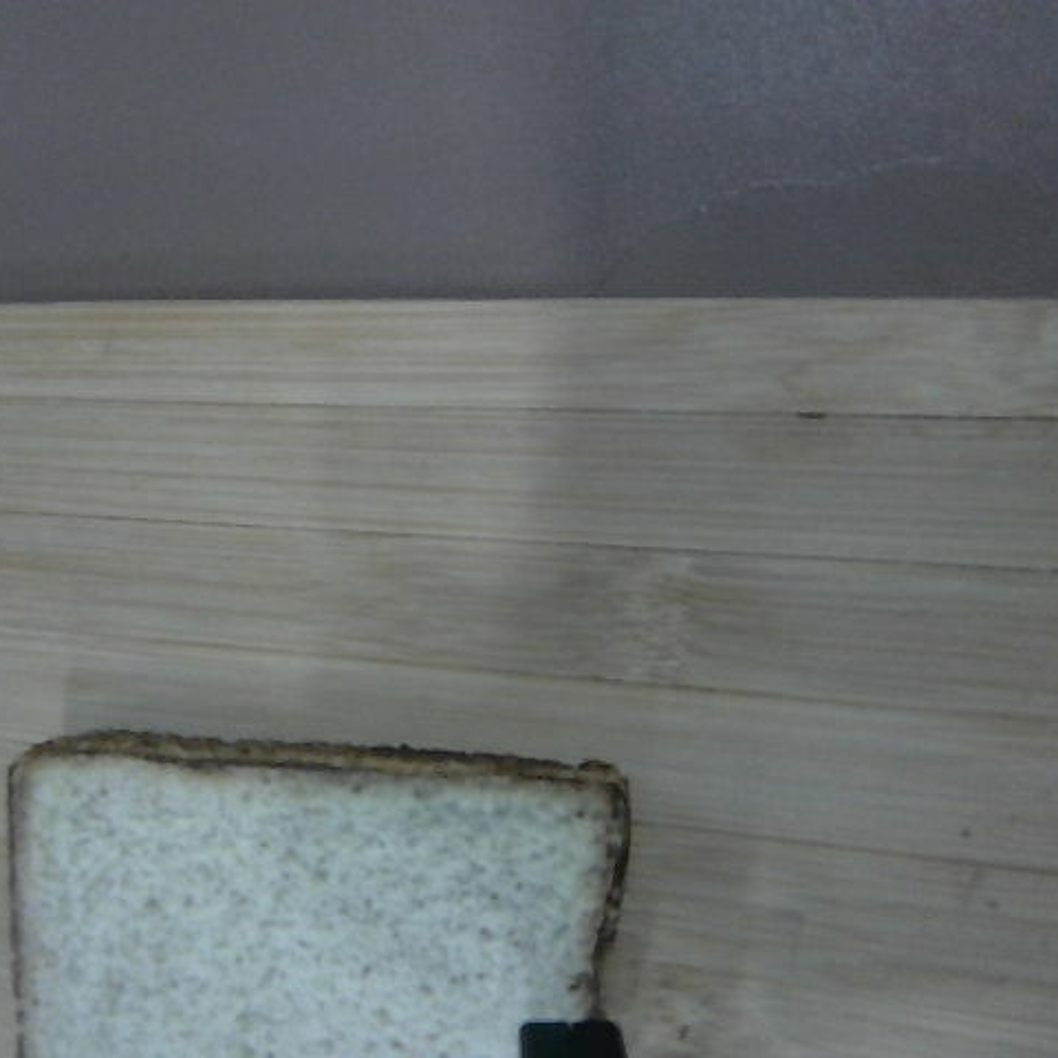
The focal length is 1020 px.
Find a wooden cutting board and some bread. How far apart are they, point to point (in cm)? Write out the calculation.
Wooden cutting board: at (832, 567), depth ≈ 16.1 cm
Bread: at (225, 898), depth ≈ 16.1 cm
Difference in the image plane ≈ 10.9 cm
Depth difference = 16.1 - 16.1 = 0.0 cm
Straight-line distance = sqrt(difference in the image plane^2 + depth difference^2) = sqrt(10.9^2 + 0.0^2) = 10.9 cm
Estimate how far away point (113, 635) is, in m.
0.195
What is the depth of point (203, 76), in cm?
21.1
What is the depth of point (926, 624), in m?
0.157
